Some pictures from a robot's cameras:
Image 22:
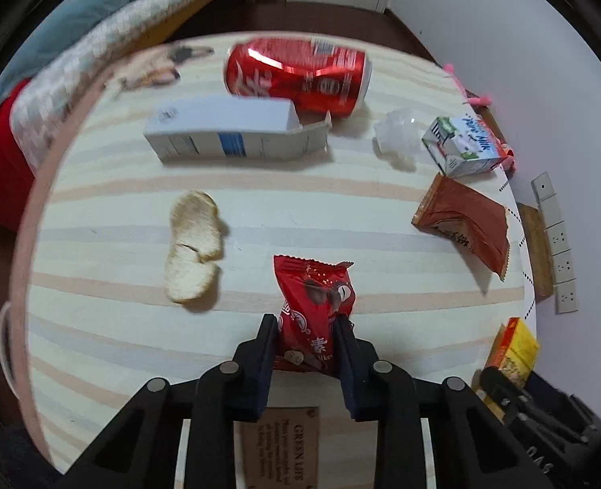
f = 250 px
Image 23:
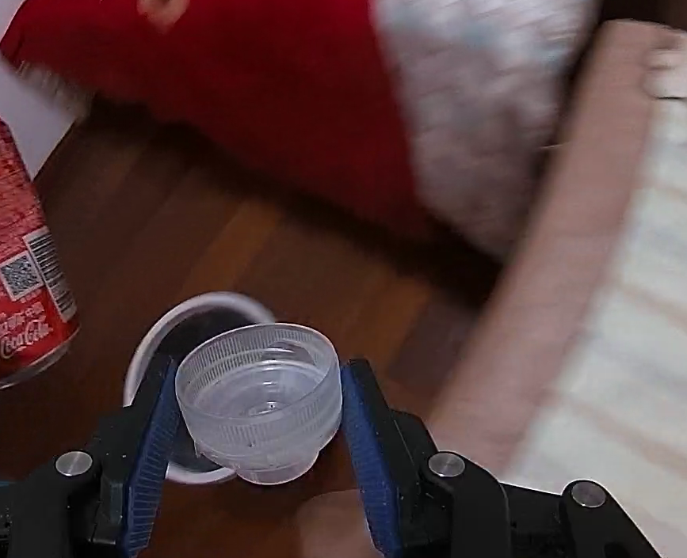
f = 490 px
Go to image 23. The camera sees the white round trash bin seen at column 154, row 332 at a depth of 64.1 cm.
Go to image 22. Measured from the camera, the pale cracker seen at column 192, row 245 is 14.4 cm away.
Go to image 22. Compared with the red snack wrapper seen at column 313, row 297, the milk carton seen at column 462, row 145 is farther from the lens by 5.1 cm.
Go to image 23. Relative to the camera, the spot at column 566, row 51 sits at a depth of 37.1 cm.
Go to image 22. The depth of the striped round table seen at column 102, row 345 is 12.0 cm.
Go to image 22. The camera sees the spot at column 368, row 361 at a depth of 8.1 cm.
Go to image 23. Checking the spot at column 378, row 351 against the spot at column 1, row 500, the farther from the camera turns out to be the spot at column 378, row 351.
